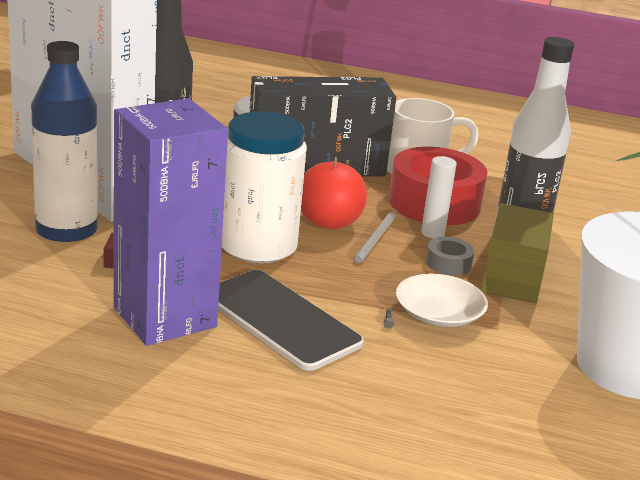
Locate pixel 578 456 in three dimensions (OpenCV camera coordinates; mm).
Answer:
(213, 178, 924)

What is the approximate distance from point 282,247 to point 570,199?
40.3 cm

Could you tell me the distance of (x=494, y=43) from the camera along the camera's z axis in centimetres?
161.9

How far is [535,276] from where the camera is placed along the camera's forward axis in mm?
1116

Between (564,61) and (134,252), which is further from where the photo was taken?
(564,61)

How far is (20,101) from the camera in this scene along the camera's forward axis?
1.278m

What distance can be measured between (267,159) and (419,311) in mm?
209

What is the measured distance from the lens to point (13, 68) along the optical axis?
1.269 metres

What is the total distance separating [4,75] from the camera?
60.34 inches

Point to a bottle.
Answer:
[540,135]

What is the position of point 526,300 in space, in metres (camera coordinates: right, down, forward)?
(0.208, 0.061, 1.131)

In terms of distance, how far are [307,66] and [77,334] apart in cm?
77.2

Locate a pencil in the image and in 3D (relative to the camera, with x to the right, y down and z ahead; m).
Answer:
(375, 237), at (0.059, -0.003, 1.202)

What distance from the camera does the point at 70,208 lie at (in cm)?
113.6

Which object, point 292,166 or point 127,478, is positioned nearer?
point 127,478

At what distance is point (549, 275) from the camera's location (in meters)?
1.185

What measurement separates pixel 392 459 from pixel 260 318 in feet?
0.695

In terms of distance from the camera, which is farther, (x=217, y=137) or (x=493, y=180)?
(x=493, y=180)

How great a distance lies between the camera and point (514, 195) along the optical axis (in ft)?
3.917
